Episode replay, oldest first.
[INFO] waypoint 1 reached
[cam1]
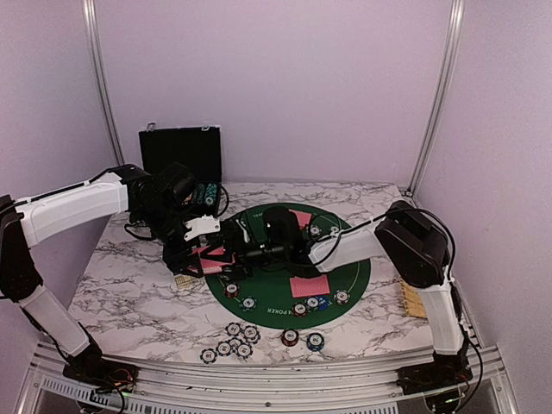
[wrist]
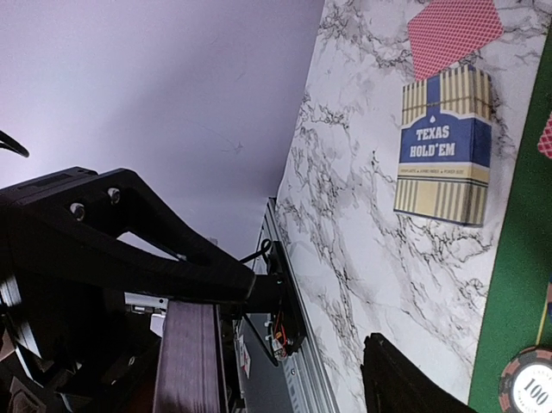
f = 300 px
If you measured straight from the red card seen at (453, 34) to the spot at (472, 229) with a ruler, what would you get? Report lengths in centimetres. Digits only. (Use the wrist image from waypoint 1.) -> 13.1
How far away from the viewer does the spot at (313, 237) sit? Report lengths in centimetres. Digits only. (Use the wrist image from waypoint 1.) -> 37.5
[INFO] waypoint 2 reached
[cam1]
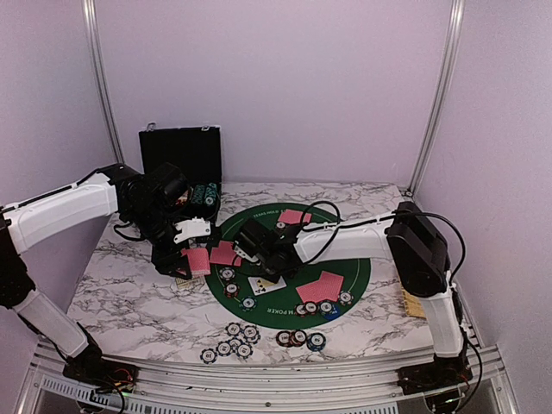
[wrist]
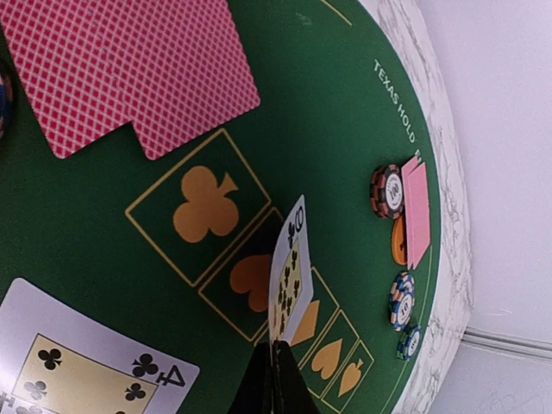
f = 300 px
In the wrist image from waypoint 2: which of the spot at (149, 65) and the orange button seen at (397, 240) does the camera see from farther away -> orange button seen at (397, 240)
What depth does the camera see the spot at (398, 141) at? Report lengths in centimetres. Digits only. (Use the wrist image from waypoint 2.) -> 23.1
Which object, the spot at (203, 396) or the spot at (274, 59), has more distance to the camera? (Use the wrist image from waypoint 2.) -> spot at (274, 59)
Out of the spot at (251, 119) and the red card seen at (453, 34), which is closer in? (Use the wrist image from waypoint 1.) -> red card seen at (453, 34)
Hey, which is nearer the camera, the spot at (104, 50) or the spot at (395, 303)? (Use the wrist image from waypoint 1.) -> spot at (395, 303)
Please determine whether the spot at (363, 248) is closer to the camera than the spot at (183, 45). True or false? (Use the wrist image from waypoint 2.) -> False
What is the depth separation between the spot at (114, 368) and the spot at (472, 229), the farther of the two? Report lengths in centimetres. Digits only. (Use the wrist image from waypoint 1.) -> 2.7
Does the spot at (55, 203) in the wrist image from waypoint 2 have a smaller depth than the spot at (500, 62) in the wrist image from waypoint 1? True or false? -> True
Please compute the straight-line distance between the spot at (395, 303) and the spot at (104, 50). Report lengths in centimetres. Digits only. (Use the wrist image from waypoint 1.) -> 53.8
